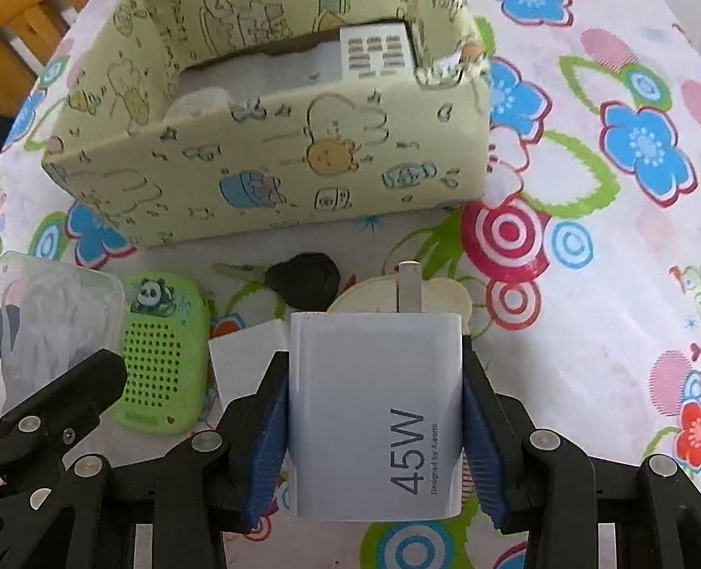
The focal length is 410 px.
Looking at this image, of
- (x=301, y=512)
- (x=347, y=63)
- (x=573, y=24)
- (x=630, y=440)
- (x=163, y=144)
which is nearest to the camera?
(x=301, y=512)

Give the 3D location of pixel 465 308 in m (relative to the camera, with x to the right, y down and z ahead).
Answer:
(0.055, 0.012, 0.189)

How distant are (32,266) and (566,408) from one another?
0.809 ft

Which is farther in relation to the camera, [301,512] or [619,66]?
[619,66]

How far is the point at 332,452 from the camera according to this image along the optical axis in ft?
0.312

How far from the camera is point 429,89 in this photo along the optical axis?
0.124 metres

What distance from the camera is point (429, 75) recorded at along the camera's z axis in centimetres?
12.2

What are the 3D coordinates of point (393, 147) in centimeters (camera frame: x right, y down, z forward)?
(1.6, -5.3, 15.1)

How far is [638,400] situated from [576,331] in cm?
5.4

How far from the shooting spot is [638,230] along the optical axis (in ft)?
0.637

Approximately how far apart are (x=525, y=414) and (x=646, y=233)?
7.16 inches

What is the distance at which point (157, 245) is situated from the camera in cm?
22.4

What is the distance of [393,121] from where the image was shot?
0.449 feet

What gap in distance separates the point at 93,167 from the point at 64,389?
9.7 cm

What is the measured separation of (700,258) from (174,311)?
31.2 cm

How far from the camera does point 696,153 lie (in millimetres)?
202

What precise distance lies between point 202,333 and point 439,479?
15.1cm

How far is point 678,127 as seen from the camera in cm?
21.0

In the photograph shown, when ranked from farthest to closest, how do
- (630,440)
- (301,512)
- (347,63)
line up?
(347,63) > (630,440) > (301,512)

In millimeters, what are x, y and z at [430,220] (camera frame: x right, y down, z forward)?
(42, -34, 213)

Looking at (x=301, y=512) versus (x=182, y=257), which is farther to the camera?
(x=182, y=257)

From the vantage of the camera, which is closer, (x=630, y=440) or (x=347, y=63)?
(x=630, y=440)

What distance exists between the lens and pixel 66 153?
0.138m
